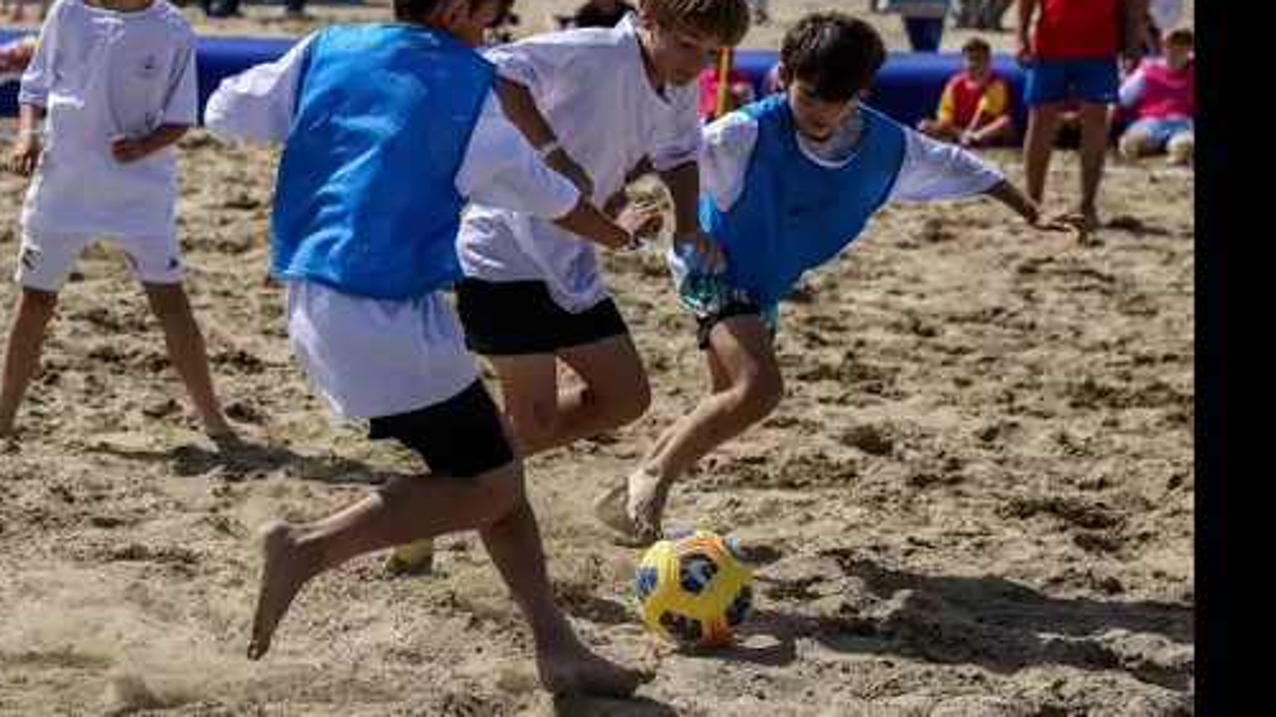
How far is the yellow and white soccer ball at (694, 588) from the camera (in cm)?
425.8
